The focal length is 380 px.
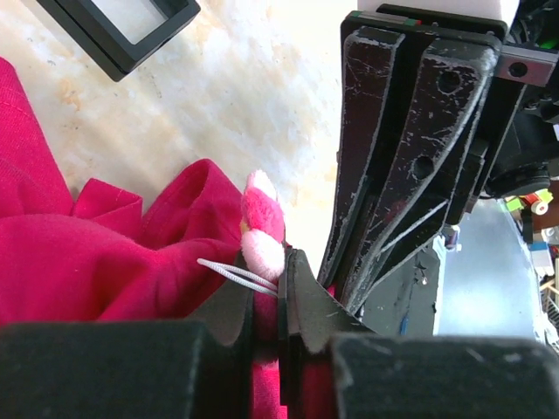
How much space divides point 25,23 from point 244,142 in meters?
0.13

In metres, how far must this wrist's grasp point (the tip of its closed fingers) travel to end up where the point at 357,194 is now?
0.05

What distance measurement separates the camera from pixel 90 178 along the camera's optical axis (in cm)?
17.1

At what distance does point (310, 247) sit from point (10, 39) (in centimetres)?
21.1

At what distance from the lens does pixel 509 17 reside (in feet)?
0.44

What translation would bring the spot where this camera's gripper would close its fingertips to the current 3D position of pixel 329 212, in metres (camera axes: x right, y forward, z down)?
(0.043, 0.161, -0.017)

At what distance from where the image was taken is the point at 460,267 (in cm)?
49.4

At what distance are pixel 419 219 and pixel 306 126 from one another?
0.532 ft

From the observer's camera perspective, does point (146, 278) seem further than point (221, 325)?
Yes

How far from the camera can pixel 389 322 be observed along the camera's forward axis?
13.07 inches

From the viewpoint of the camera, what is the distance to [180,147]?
213 mm

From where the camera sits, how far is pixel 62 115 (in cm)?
16.8

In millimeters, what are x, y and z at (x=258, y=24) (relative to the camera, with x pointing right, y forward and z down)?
(-17, 297, -147)

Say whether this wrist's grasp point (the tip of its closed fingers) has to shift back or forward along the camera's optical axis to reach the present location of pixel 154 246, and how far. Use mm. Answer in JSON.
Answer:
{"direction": "forward", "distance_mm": 23}

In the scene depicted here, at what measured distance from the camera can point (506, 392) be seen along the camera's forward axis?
31 millimetres

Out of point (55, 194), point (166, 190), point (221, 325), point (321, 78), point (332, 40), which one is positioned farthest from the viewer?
point (332, 40)

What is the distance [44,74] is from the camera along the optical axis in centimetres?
16.6

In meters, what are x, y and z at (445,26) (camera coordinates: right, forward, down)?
(0.063, 0.142, -0.069)

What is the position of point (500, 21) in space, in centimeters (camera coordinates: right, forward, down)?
(7.8, 13.2, -6.6)

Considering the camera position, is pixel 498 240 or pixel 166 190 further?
pixel 498 240

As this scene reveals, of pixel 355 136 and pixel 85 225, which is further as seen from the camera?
pixel 355 136

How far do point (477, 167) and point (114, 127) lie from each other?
0.563ft

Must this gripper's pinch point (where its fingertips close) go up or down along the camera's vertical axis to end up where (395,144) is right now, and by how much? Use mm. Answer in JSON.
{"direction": "up", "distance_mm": 46}

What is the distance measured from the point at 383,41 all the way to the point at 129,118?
0.13m

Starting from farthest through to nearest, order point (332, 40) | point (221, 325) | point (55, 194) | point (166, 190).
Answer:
point (332, 40) → point (166, 190) → point (55, 194) → point (221, 325)

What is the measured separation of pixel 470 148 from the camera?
0.17 m

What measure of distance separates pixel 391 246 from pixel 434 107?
0.07 m
